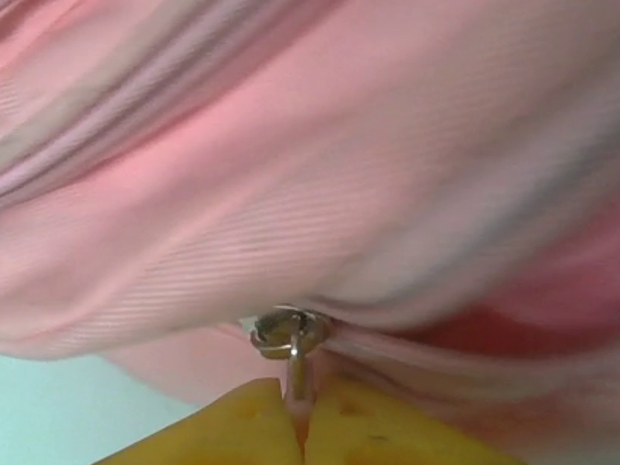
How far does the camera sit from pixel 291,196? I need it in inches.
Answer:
4.6 in
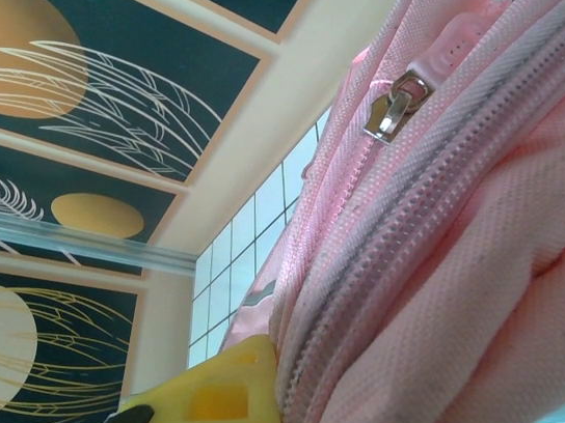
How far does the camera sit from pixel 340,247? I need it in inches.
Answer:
2.7 in
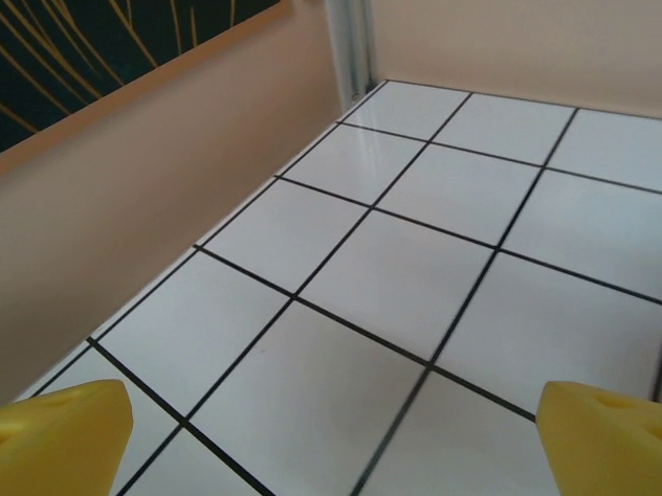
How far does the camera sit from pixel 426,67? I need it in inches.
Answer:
18.2 in
